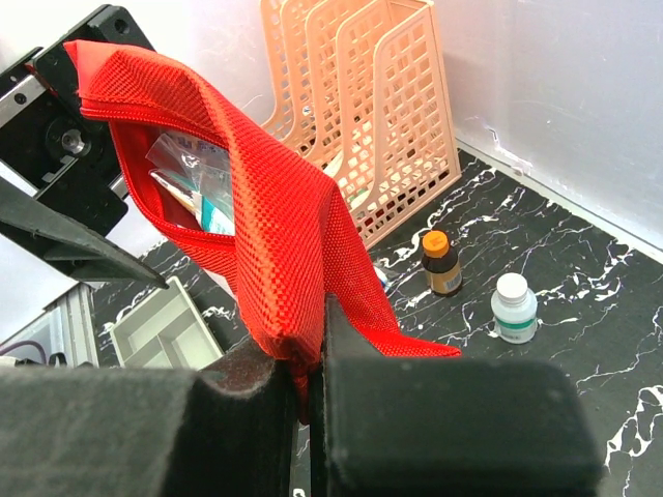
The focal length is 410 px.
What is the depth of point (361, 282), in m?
0.157
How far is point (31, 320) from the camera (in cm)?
83.5
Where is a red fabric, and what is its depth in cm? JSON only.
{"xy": [295, 251], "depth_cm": 10.2}
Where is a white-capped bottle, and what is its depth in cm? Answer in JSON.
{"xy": [514, 300], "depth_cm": 40.8}
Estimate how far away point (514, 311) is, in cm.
42.1
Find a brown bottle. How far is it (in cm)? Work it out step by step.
Position in the image: (440, 263)
Opposite edges: (423, 266), (458, 260)
Span in the image = √((458 − 423)² + (266 − 260)²) = 36 px
True span ≈ 4.2 cm
Distance from the camera = focal length × true span ÷ span in the image = 410 × 4.2 ÷ 36 = 47.8 cm
